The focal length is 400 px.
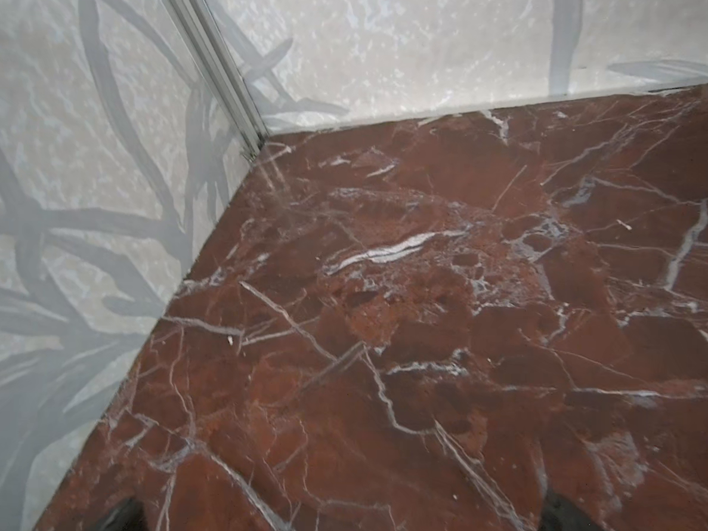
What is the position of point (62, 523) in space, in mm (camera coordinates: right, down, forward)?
(-222, 184, 287)

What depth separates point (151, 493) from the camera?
0.281 m

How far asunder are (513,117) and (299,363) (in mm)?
311

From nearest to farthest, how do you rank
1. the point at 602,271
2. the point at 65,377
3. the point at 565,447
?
the point at 565,447 → the point at 602,271 → the point at 65,377

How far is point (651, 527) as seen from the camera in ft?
0.640

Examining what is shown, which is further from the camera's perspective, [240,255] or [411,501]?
[240,255]

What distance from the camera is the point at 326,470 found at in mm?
257

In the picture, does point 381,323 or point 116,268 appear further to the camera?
point 116,268

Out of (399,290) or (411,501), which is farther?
(399,290)

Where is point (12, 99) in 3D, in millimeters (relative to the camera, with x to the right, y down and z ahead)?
(-289, -131, 338)

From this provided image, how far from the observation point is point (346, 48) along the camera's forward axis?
0.481m

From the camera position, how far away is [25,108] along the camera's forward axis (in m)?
0.346

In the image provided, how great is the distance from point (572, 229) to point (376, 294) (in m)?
0.158

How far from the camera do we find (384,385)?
28.2 centimetres

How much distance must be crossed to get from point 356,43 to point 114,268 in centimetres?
35.4

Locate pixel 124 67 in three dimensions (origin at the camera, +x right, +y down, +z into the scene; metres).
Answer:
(-0.242, -0.194, 0.428)

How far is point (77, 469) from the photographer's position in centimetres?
31.4

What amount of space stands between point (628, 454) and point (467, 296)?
0.133m

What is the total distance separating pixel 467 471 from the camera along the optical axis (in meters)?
0.233

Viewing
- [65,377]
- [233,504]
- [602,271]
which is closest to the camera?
[233,504]

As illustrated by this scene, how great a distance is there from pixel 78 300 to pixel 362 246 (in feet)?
0.934

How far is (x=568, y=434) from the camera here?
0.230 meters

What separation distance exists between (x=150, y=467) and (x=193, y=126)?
37.8 cm
